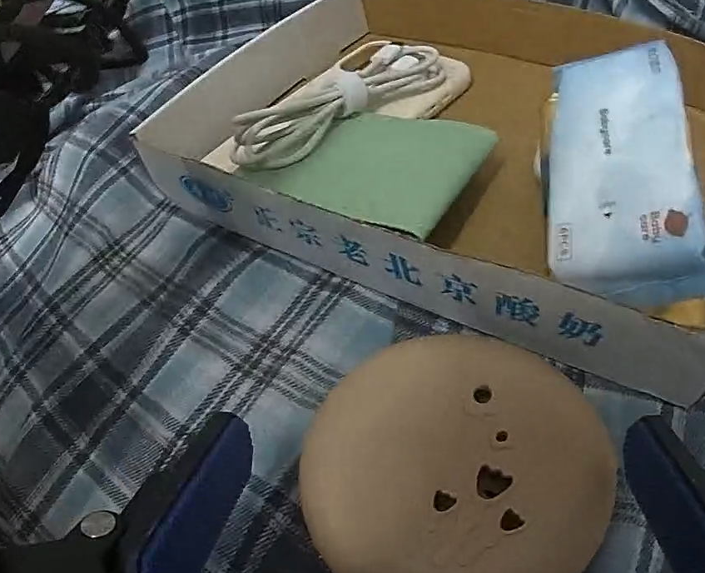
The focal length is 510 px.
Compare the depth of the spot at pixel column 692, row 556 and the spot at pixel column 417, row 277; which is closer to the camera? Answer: the spot at pixel column 692, row 556
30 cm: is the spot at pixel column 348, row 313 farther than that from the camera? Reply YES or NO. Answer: NO
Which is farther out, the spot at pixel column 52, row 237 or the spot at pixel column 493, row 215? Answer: the spot at pixel column 52, row 237
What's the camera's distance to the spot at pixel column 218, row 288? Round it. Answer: 20 cm
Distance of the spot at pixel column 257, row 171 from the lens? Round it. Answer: 21 cm
